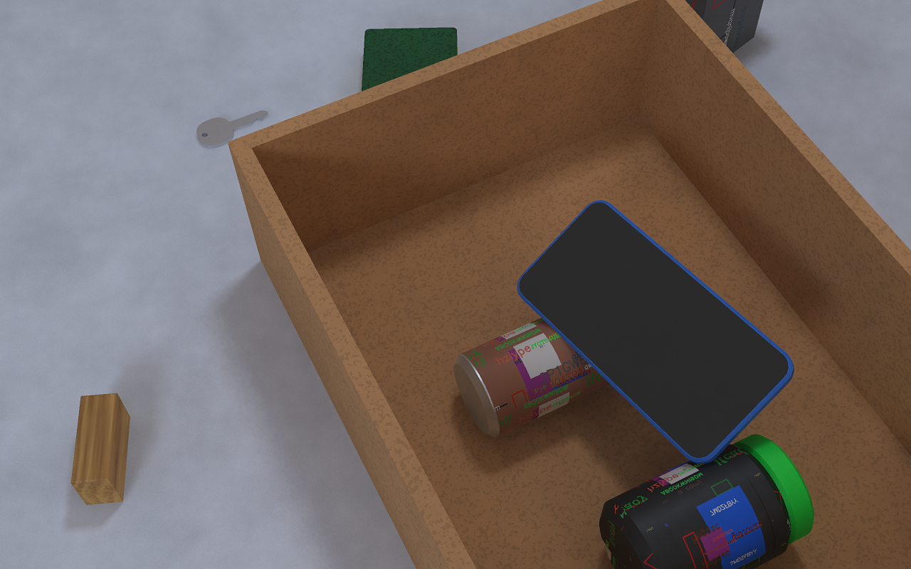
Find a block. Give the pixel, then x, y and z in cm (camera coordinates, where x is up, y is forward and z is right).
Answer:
(101, 449), at (-9.5, 66.6, -20.3)

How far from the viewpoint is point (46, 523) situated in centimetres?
67.6

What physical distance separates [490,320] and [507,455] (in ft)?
0.313

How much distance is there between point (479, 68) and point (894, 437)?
1.097 ft

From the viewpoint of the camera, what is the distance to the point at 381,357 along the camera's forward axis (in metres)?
0.730

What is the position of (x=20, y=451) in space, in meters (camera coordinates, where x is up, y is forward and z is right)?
(-0.101, 0.702, -0.263)

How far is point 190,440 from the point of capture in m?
0.703

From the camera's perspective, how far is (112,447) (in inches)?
26.32

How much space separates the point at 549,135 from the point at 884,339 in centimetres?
26.6

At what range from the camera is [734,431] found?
61.3 cm

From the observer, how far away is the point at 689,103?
2.497ft

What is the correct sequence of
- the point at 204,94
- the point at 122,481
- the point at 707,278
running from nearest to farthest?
the point at 122,481 < the point at 707,278 < the point at 204,94

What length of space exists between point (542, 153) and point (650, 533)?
1.038 ft

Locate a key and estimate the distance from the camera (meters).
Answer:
(225,129), 0.839 meters

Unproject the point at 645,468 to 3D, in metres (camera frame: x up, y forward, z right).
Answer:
(-0.108, 0.683, 0.112)

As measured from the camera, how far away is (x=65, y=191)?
2.671 ft

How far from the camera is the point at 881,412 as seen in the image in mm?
695

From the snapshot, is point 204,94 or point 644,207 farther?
point 204,94

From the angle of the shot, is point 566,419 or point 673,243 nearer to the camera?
point 566,419
